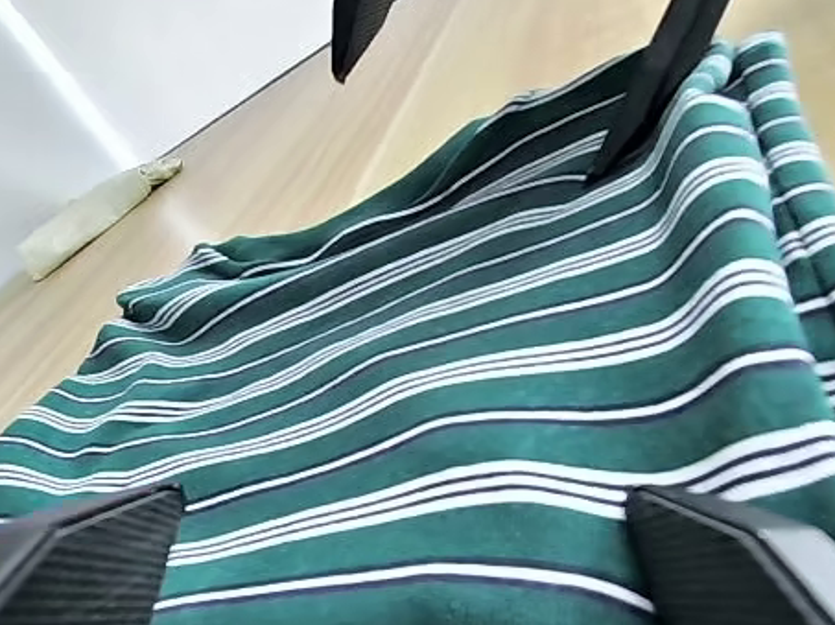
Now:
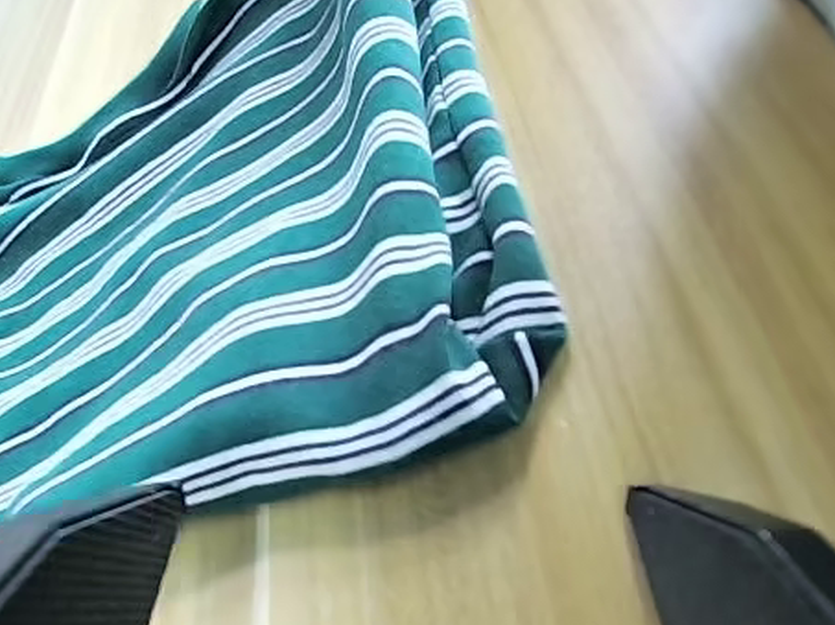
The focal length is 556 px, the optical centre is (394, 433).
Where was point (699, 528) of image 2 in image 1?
on the gripper
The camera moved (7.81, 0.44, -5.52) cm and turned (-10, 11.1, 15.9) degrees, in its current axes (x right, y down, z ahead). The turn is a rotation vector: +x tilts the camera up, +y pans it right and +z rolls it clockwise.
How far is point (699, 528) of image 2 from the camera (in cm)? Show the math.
In image 1: it moves with the camera, so can't triangulate
Depth ≈ 7.5 cm
